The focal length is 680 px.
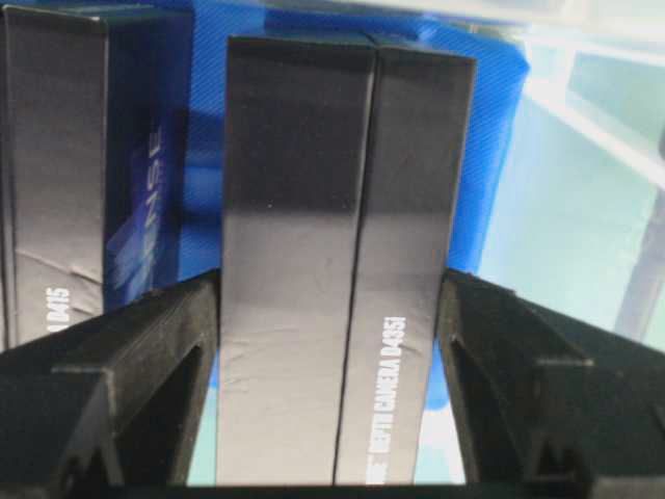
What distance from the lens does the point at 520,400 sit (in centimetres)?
9.7

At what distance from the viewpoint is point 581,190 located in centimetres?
17.1

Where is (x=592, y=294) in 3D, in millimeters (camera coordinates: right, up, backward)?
(62, -9, -160)

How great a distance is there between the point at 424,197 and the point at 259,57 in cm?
4.4

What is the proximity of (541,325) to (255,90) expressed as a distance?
6.8cm

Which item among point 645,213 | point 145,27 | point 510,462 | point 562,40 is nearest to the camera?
point 510,462

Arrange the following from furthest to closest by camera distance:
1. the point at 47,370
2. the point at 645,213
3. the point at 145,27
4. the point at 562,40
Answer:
the point at 562,40, the point at 145,27, the point at 645,213, the point at 47,370

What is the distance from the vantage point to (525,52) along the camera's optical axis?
216mm

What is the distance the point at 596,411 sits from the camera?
80 millimetres

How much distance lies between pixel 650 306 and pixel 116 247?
12.1 centimetres

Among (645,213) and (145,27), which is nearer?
(645,213)

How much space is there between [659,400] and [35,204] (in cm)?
13.1

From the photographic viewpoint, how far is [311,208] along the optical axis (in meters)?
0.142

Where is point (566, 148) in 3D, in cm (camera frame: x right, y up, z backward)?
(6.4, 3.0, -18.3)

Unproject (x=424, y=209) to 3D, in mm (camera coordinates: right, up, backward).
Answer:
(20, 10, -144)

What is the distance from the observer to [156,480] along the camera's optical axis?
0.375 ft

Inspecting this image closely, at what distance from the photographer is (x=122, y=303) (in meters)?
0.178

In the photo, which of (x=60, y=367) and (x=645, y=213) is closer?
(x=60, y=367)

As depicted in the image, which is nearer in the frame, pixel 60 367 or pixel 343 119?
pixel 60 367

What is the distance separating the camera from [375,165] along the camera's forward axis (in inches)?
5.48

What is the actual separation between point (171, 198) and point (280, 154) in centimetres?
9.5

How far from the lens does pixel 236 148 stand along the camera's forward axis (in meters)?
0.134

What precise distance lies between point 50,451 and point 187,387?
5.1 cm
